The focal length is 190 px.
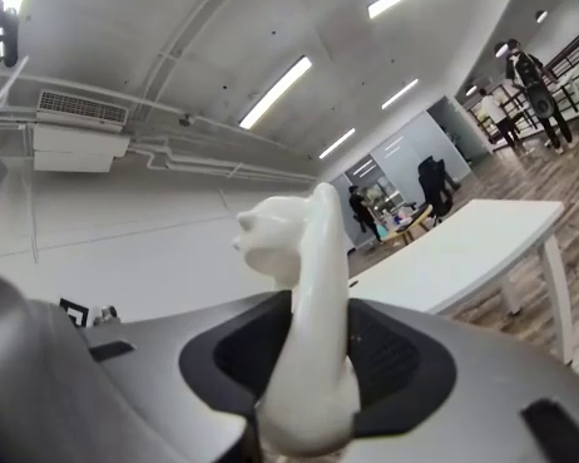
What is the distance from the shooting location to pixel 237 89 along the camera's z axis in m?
2.56

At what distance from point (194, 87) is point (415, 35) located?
17.131 feet

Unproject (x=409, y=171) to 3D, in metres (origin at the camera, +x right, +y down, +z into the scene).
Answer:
(3.622, -1.762, 4.823)

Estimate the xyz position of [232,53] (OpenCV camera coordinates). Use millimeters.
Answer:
(-881, -2362, 1891)

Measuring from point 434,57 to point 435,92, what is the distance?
3.979 feet

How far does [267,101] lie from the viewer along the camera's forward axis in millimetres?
2082

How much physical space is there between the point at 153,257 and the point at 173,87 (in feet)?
7.23

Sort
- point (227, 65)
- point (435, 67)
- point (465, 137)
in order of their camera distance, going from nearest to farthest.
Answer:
1. point (227, 65)
2. point (435, 67)
3. point (465, 137)

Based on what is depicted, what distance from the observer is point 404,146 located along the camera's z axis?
4719mm

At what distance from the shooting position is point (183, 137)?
2481mm

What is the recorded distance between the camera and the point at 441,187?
6.337 feet

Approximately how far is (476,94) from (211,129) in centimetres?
776.9

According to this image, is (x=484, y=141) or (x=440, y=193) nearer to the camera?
(x=440, y=193)

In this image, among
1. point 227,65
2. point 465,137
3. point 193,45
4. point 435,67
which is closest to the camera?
point 193,45

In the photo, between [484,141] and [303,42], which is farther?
[484,141]

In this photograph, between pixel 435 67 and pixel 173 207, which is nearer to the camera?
pixel 173 207

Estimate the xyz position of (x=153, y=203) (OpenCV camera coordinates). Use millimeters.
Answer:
(-1884, -319, 2365)

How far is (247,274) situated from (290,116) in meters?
3.62

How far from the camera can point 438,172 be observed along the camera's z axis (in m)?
1.83

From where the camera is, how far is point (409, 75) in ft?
13.06

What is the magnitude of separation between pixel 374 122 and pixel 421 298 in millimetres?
6231

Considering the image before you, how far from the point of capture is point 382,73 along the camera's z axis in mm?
3708

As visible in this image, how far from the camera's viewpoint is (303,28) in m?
1.88
